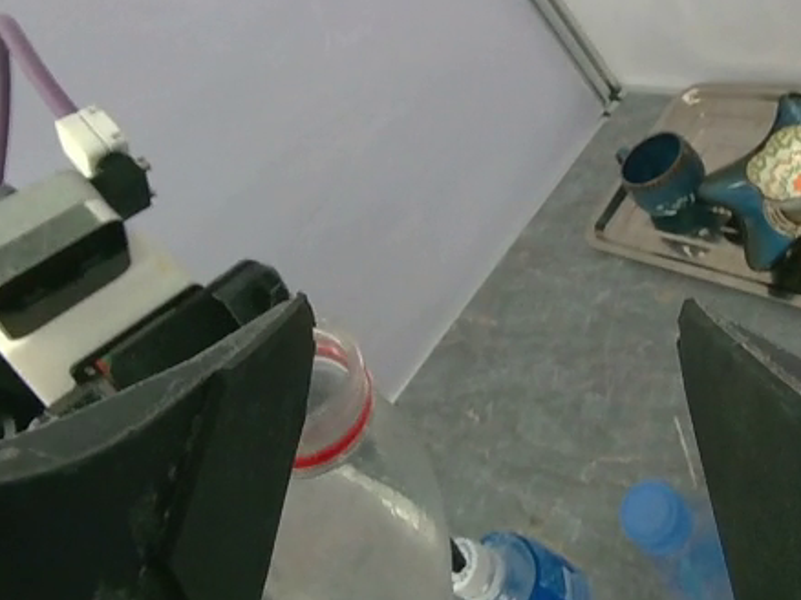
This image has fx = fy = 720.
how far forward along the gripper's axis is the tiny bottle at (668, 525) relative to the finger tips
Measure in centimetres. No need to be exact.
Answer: 3 centimeters.
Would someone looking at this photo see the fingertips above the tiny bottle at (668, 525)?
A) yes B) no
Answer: A
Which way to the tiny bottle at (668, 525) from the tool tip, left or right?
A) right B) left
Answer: A
